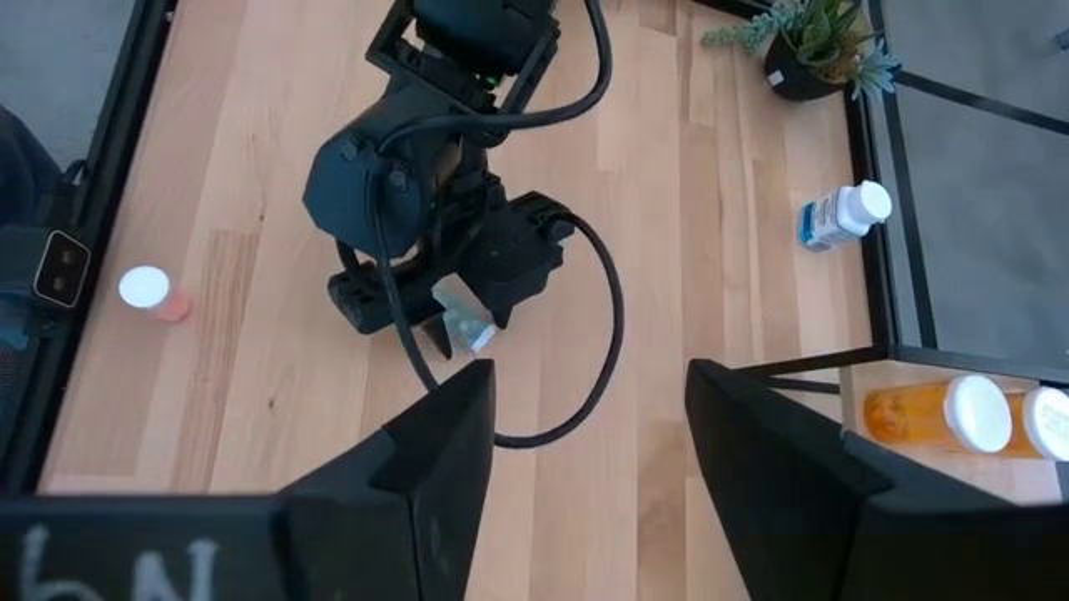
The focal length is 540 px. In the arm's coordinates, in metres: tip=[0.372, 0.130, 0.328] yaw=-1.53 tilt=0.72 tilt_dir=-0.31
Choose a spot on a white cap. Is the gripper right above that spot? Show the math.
White cap: at (974, 406)
Where the gripper would land: (424, 448)
Gap right in the picture ≈ 0.304 m
Gap up in the picture ≈ 0.022 m
Picture right, in the arm's axes = (cos(yaw), sin(yaw)) = (cos(-1.53), sin(-1.53)) = (0.041, -0.999)
Picture up, in the arm's axes = (-sin(yaw), cos(yaw)) = (0.999, 0.041)
Move = gap right * picture right + gap up * picture up = 0.304 * (0.041, -0.999) + 0.022 * (0.999, 0.041) = (0.034, -0.303) m
Goal = tip + move = (0.372, 0.130) + (0.034, -0.303) = (0.406, -0.173) m
Length of the move = sqrt(0.034^2 + (-0.303)^2) = 0.305 m
Lined up (within 0.02 m)? 0.305 >= 0.02, so no
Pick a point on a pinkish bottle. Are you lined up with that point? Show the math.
Pinkish bottle: at (151, 294)
Where the gripper would land: (424, 448)
Gap right in the picture ≈ -0.182 m
Gap up in the picture ≈ 0.085 m
Picture right, in the arm's axes = (cos(yaw), sin(yaw)) = (cos(-1.53), sin(-1.53)) = (0.041, -0.999)
Picture up, in the arm's axes = (-sin(yaw), cos(yaw)) = (0.999, 0.041)
Move = gap right * picture right + gap up * picture up = -0.182 * (0.041, -0.999) + 0.085 * (0.999, 0.041) = (0.077, 0.185) m
Goal = tip + move = (0.372, 0.130) + (0.077, 0.185) = (0.449, 0.315) m
Length of the move = sqrt(0.077^2 + 0.185^2) = 0.200 m
Lined up (within 0.02 m)? 0.200 >= 0.02, so no
